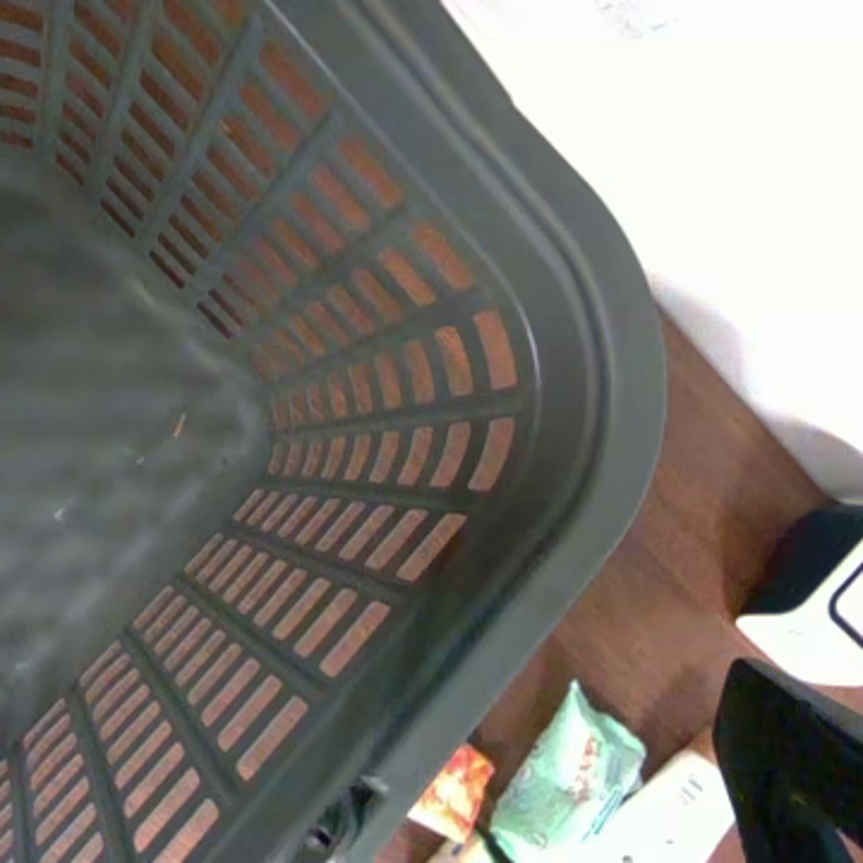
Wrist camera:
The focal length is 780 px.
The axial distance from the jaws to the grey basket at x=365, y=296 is 219 mm.
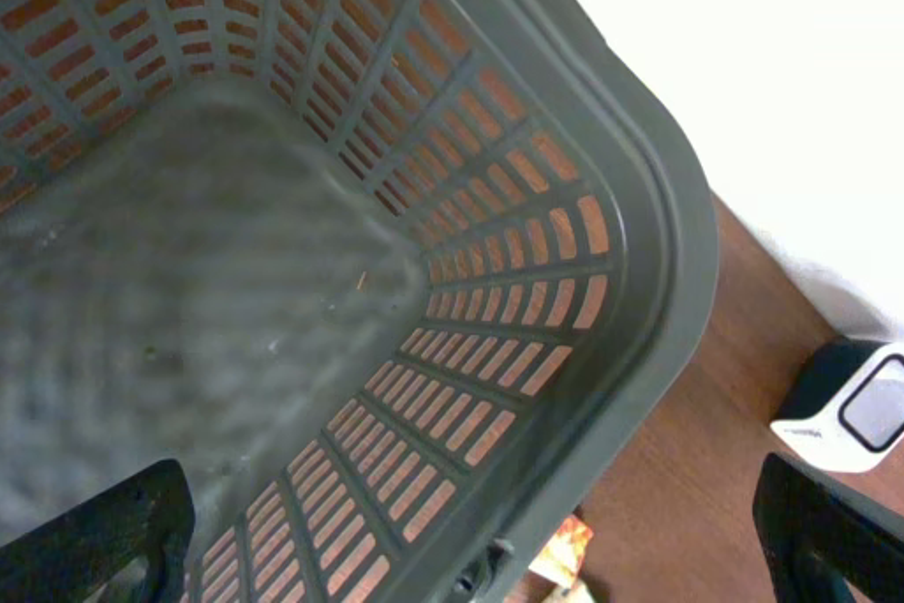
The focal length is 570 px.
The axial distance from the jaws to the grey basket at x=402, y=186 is 296 mm.
